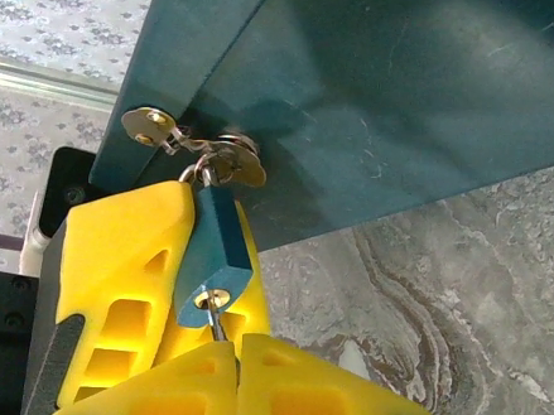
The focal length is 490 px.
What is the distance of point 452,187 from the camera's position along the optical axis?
10.3 centimetres

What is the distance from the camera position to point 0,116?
70.4cm

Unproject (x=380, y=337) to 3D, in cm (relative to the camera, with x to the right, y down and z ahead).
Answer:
(3.6, 4.6, 18.2)

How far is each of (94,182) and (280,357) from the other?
122 millimetres

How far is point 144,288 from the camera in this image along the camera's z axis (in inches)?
4.35

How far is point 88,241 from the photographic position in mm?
114

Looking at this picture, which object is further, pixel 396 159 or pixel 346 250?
pixel 346 250

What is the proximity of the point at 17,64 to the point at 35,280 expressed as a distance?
679mm

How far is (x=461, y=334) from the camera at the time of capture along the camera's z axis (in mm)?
149

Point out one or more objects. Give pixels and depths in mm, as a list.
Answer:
- padlock (208, 254): 106 mm

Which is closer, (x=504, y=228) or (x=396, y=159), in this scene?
(x=396, y=159)

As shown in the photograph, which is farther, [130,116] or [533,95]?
[130,116]

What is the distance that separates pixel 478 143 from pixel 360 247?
117 millimetres

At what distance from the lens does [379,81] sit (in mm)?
83

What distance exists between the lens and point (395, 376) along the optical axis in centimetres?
17.2

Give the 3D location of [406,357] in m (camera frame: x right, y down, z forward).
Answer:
(0.042, 0.049, 0.169)

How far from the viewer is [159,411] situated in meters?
0.073

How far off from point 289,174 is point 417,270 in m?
0.070
